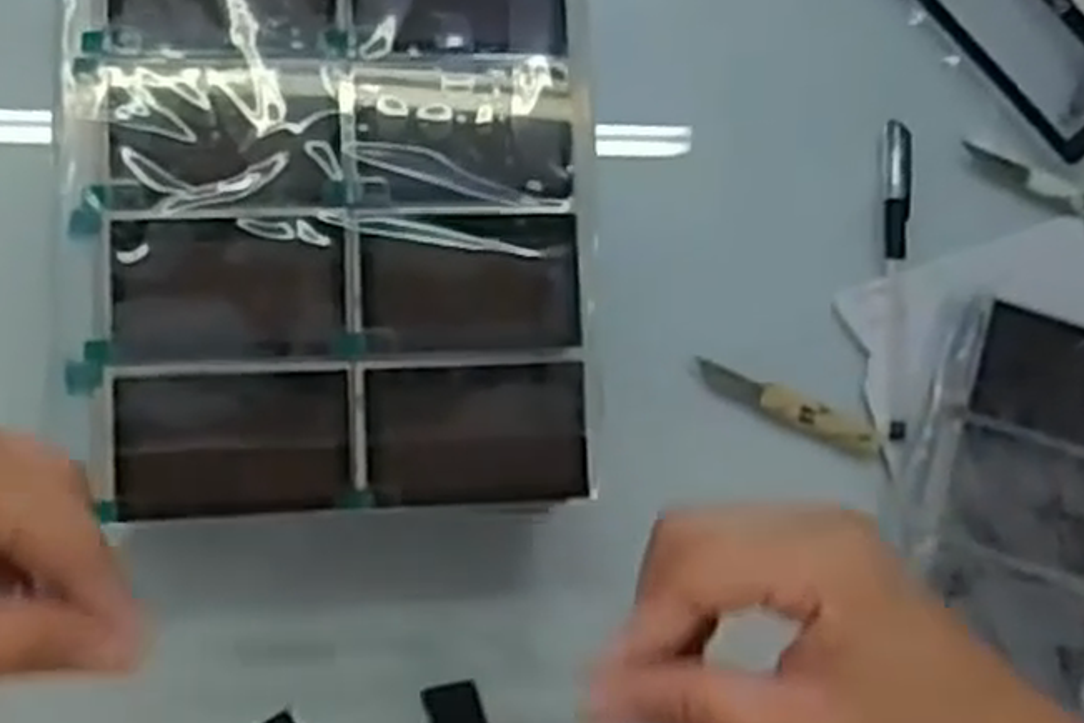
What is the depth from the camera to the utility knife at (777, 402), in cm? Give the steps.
Opposite edges: (695, 368), (882, 449)
Actual size parallel to the image plane ~ 9.3 cm
Size in the image = sqrt((882 - 695)**2 + (449 - 368)**2) = 204 px
Focal length ~ 1240 px
Depth = focal length * actual size / size in the image = 1240 * 9.3 / 204 = 56.5 cm
